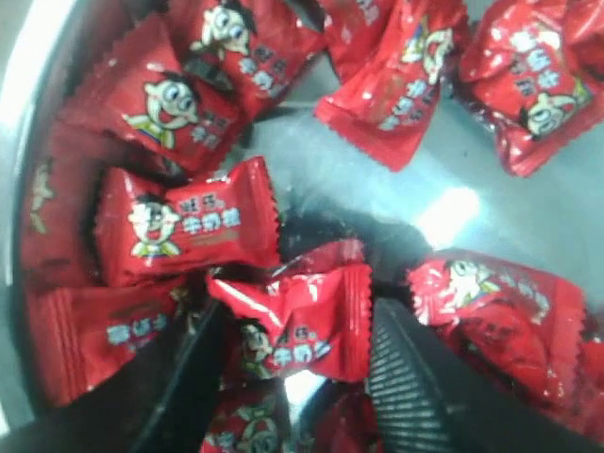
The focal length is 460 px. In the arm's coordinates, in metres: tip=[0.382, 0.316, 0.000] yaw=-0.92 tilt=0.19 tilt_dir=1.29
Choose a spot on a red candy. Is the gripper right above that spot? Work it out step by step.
Red candy: pixel (154, 231)
Going straight down, the gripper lands at: (298, 332)
Gap right in the image ≈ -0.032 m
Gap up in the image ≈ 0.028 m
Image right, in the arm's axes = (cos(yaw), sin(yaw)) = (cos(-0.92), sin(-0.92)) = (0.606, -0.796)
Image up, in the arm's axes = (-sin(yaw), cos(yaw)) = (0.796, 0.606)
Move = gap right · image right + gap up · image up = -0.032 · (0.606, -0.796) + 0.028 · (0.796, 0.606) = (0.003, 0.042) m
Target = tip + move = (0.382, 0.316) + (0.003, 0.042) = (0.385, 0.358) m
Length of the move = √(0.003² + 0.042²) = 0.042 m
Lined up (within 0.02 m)? 0.042 ≥ 0.02, so no
